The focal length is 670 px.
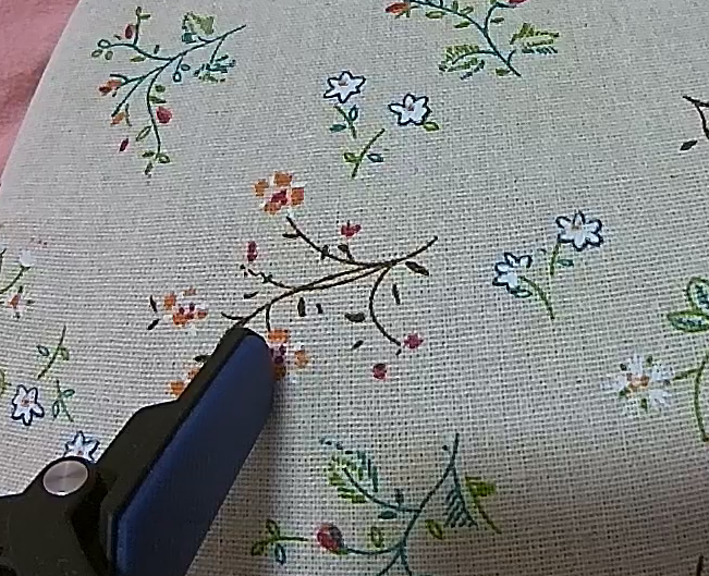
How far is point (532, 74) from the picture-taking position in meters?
0.139

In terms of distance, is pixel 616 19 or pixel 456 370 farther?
pixel 616 19

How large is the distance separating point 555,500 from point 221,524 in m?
0.059

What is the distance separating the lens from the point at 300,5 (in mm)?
165

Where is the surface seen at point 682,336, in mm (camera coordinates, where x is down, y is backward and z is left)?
(10, -109, -57)

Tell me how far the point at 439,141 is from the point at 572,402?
61mm

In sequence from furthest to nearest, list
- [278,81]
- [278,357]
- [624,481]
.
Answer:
1. [278,81]
2. [278,357]
3. [624,481]

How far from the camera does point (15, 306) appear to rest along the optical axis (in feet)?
0.484

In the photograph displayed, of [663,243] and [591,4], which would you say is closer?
[663,243]

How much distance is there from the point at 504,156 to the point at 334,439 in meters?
0.066

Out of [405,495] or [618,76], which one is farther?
[618,76]

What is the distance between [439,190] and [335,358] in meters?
0.040

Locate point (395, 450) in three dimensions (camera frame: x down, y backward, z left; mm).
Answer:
(28, -115, -6)

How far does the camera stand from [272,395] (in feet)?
0.406

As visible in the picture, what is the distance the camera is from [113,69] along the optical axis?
0.563 feet

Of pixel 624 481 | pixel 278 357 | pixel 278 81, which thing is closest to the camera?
pixel 624 481

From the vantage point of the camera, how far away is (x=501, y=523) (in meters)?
0.106

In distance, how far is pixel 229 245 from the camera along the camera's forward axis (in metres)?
0.140

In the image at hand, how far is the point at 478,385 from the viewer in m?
0.116

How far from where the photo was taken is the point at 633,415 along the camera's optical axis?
107 millimetres

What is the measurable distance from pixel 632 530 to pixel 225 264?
92 millimetres

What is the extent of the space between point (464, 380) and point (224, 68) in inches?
3.87

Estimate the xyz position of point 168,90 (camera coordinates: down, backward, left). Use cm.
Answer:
(-4.7, -16.3, 5.0)
